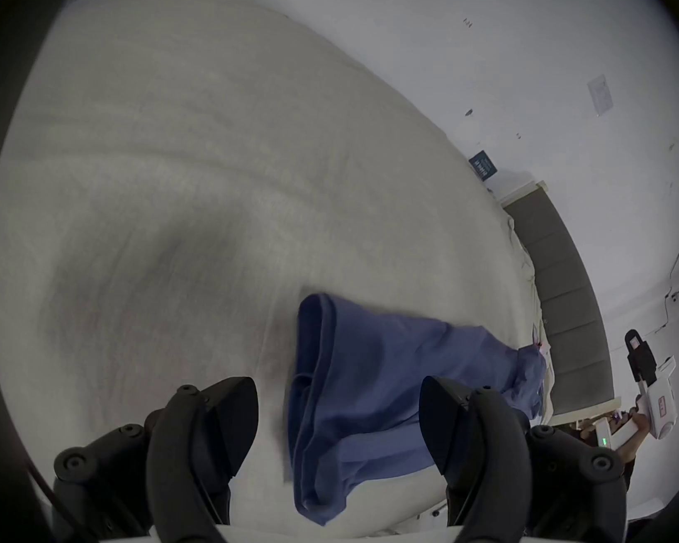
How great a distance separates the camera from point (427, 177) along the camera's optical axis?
404mm

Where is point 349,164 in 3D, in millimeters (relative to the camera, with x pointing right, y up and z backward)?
(11, 121, -249)

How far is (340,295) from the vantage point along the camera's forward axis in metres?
0.176

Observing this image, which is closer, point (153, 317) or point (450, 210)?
point (153, 317)

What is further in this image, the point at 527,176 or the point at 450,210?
the point at 527,176

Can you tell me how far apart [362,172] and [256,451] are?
0.913 ft

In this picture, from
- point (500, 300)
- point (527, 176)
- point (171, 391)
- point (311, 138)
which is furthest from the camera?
point (527, 176)

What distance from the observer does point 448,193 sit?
451mm

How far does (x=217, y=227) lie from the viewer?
5.25 inches

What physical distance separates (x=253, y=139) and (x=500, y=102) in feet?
3.860

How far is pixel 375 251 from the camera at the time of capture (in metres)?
0.221

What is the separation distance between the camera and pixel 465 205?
51.0 centimetres

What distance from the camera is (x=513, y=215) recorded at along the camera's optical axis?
1038 mm

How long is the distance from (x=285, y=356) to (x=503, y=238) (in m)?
0.904

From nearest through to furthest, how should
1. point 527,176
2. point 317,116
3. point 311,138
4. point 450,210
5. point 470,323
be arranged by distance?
point 311,138
point 317,116
point 470,323
point 450,210
point 527,176

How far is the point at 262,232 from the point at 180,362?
9.7 cm

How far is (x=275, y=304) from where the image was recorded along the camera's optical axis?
0.141 meters

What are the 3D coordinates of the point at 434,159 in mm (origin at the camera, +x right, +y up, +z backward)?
(233, 276, -506)

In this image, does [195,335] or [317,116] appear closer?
[195,335]

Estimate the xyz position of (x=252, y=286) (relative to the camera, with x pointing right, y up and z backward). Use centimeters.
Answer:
(-5.2, -0.9, -13.6)

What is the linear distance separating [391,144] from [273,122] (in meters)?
0.228

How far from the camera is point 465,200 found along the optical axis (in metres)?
0.534

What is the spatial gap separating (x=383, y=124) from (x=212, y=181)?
366mm
